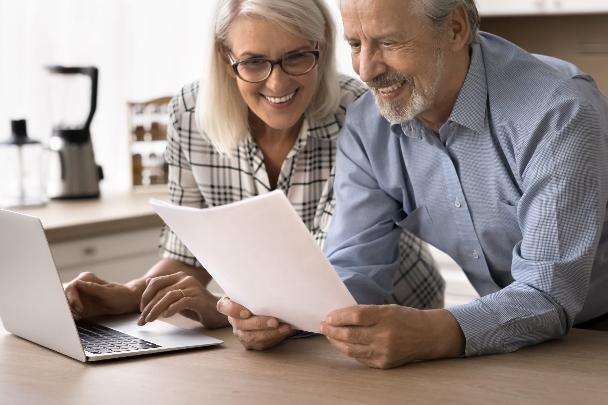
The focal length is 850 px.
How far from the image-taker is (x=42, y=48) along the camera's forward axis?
119 inches

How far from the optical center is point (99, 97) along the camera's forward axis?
129 inches

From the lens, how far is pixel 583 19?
3531 mm

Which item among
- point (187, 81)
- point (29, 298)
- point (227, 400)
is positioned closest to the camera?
point (227, 400)

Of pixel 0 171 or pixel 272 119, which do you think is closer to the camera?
pixel 272 119

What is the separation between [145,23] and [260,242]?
2522 mm

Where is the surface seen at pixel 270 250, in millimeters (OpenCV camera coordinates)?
(-42, 61, 1088)

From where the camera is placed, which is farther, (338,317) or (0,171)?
(0,171)

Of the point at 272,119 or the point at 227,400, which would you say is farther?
the point at 272,119

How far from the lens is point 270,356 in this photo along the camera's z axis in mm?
1204

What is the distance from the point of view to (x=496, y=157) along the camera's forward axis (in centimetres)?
133

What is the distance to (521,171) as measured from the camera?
127cm

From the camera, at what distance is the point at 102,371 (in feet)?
3.76

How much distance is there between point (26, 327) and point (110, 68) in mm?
2156

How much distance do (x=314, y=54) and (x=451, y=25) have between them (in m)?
0.32

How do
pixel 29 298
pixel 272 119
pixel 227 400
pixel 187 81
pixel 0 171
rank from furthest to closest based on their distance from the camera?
pixel 187 81
pixel 0 171
pixel 272 119
pixel 29 298
pixel 227 400

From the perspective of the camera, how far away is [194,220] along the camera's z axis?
1.13 metres

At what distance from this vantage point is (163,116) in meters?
3.28

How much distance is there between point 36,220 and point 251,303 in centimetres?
32

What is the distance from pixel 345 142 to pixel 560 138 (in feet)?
1.40

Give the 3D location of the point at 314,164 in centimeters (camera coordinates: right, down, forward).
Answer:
(2, -8, 173)

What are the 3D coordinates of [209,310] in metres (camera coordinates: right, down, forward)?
(-0.15, 0.18, 1.39)

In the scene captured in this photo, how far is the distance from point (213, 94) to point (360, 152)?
0.37 metres
